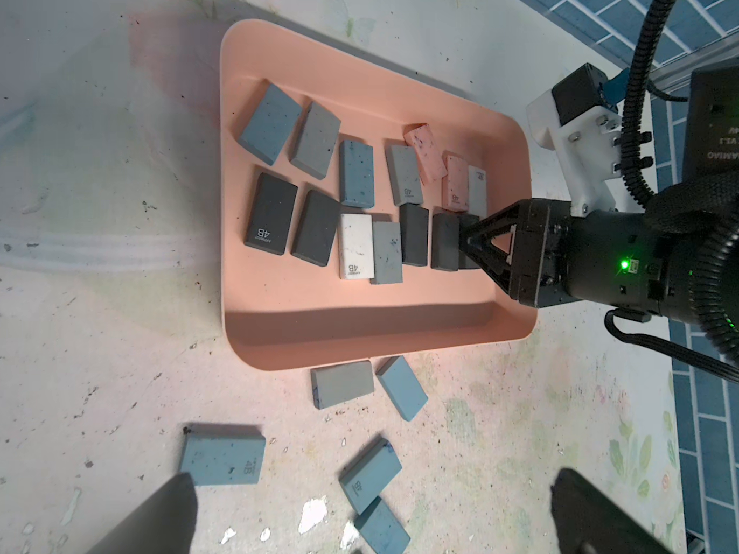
If something were placed exactly halfway between the charcoal rectangular rubber eraser at (276, 192) and the large blue eraser at (402, 385), would it appear to the right of the charcoal rectangular rubber eraser at (276, 192)?
Options: no | yes
-> yes
Measuring horizontal pixel position from the image's left edge, is the charcoal rectangular rubber eraser at (276, 192) farther from that edge than the large blue eraser at (402, 385)?
Options: yes | no
-> no
